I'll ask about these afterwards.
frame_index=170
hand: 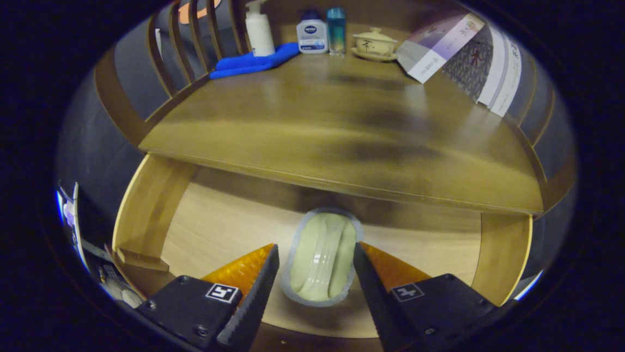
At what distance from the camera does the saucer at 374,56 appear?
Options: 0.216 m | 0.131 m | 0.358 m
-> 0.216 m
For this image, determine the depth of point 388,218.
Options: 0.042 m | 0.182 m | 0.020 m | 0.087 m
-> 0.182 m
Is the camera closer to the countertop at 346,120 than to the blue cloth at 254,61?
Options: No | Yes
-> Yes
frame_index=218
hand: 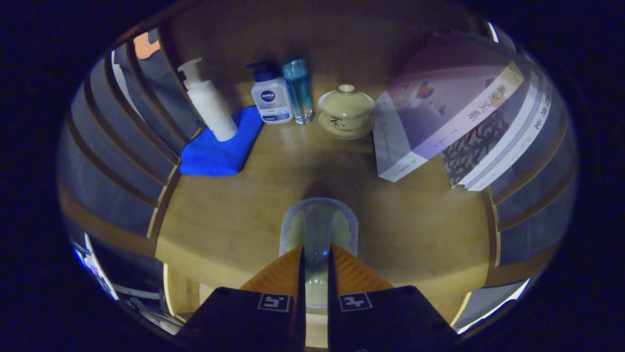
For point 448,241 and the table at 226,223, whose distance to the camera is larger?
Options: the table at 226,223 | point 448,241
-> the table at 226,223
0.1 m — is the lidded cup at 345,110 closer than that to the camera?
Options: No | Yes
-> No
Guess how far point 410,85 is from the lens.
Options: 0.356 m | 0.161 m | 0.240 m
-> 0.161 m
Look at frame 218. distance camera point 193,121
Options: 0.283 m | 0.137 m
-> 0.283 m
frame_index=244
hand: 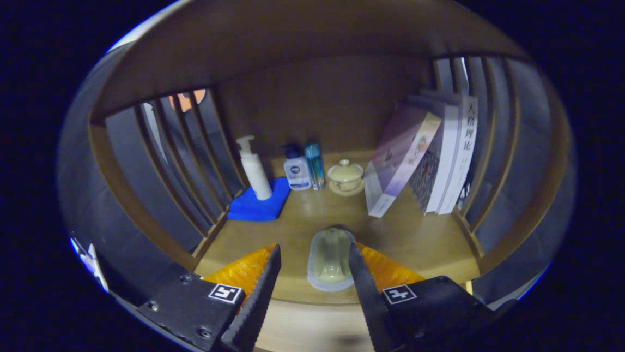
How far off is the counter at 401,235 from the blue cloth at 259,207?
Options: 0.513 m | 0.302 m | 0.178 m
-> 0.302 m
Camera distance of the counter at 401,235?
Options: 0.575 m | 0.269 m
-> 0.269 m
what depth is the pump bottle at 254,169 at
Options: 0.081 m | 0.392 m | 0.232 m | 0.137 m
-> 0.392 m
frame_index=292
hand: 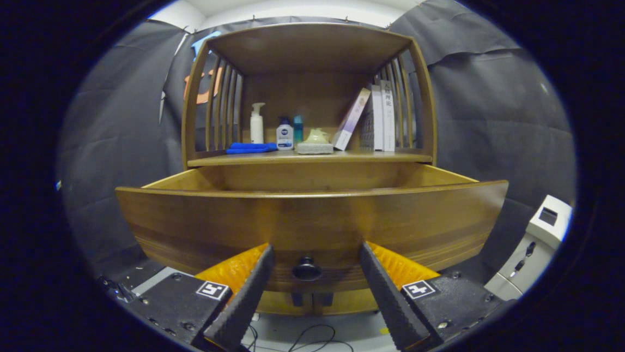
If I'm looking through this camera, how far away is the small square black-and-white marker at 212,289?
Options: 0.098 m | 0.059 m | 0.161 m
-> 0.059 m
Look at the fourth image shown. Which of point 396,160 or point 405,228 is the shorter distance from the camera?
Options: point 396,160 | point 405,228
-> point 405,228
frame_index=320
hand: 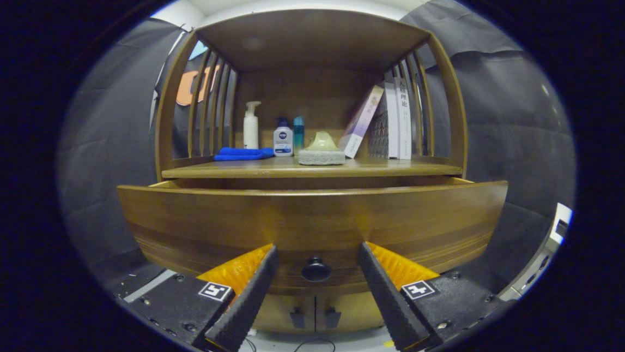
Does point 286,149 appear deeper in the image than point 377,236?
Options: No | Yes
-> Yes
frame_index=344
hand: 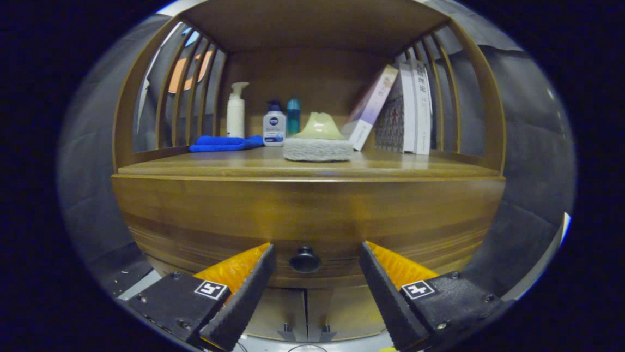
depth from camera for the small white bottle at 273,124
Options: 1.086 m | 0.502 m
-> 0.502 m
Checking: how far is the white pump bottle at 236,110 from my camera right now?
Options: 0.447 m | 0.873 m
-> 0.447 m
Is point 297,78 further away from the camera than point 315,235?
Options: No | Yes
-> Yes
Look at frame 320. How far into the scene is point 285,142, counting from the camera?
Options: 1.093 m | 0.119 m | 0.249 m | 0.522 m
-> 0.522 m
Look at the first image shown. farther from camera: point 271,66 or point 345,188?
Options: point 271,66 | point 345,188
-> point 271,66
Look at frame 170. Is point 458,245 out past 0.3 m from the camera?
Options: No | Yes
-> No
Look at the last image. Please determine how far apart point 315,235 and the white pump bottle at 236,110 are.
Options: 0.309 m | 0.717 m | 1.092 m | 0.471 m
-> 0.471 m
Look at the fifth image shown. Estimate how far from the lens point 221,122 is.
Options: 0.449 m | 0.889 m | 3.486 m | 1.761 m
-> 0.449 m
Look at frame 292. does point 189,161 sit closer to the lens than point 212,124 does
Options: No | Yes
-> Yes
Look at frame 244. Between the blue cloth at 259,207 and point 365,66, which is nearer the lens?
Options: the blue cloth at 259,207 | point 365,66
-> point 365,66
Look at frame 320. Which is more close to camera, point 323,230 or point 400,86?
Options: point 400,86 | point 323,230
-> point 323,230
